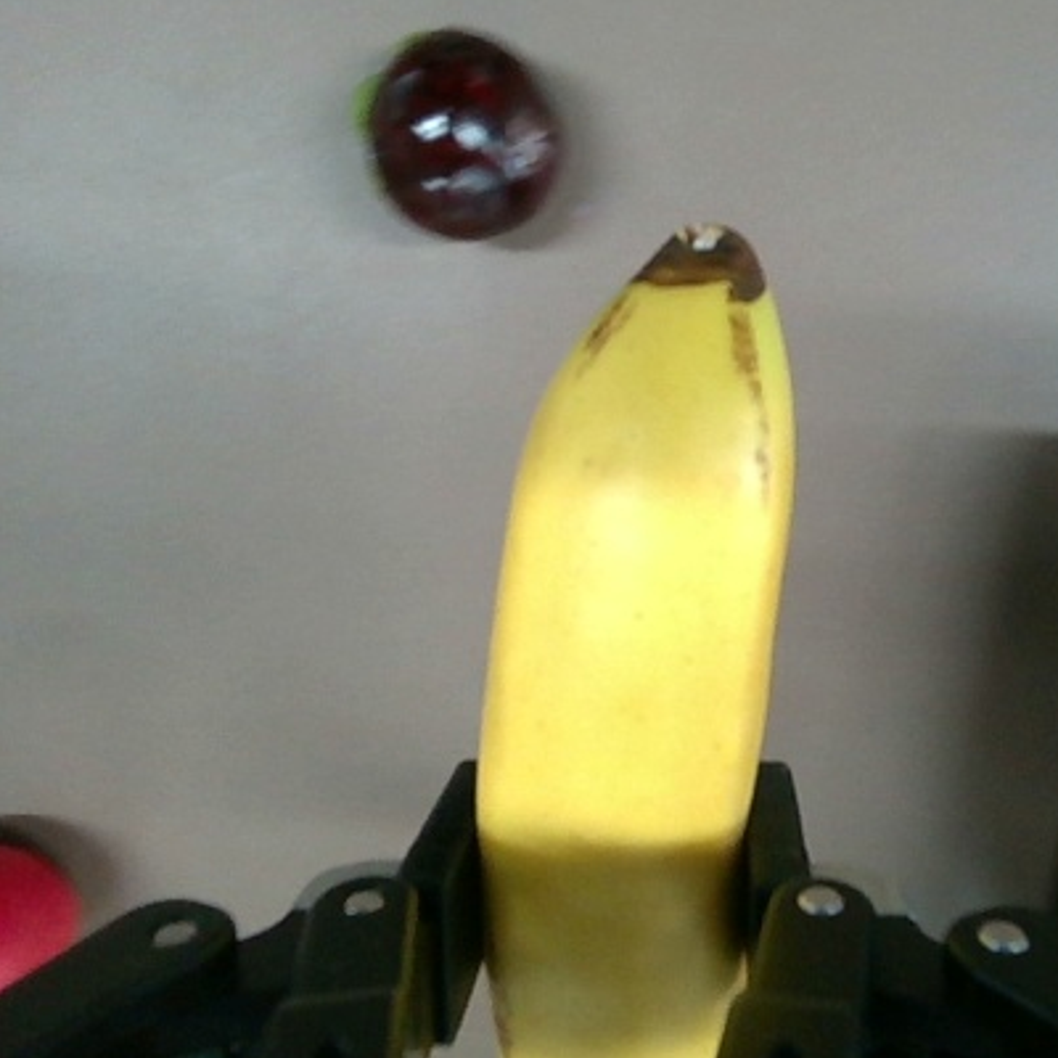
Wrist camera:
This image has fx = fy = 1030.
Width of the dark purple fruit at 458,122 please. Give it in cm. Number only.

5.4

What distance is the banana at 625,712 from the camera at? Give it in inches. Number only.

5.0

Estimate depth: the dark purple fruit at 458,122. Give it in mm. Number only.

293

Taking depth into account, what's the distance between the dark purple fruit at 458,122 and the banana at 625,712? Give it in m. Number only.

0.219

